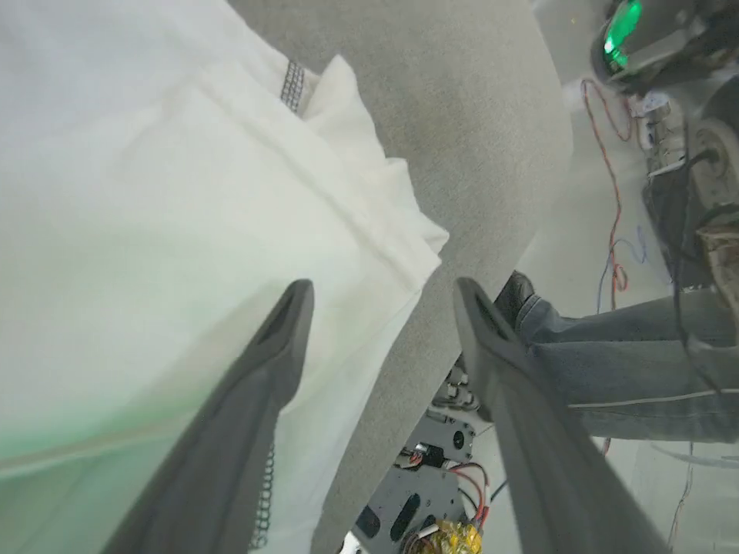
How far back from the lens is the point at x=494, y=251 in mm? Tell me briefly.
Answer: Roughly 263 mm from the viewpoint.
the point at x=503, y=118 vs the point at x=453, y=81, which is further away
Answer in a sentence.
Answer: My answer is the point at x=503, y=118.
What's the depth of the point at x=473, y=53 in this frame in mm? Tell me briefly.
Answer: 262 mm from the camera.
What's the depth to the point at x=455, y=54 in mm? Tell me briefly.
Answer: Close to 248 mm.
Distance between the point at x=494, y=251 and the point at x=474, y=233 please
I need it in mm. Answer in a sentence.
Answer: I'd say 25 mm.
Next, the distance between the point at x=453, y=81 and the point at x=455, y=54. I need it in mm. Answer in a sentence.
Answer: I get 21 mm.
Tell me how far into the scene the point at x=475, y=225 sits, measured from the camera. I need it in mm. Tell me briefly.
Answer: Looks like 251 mm.
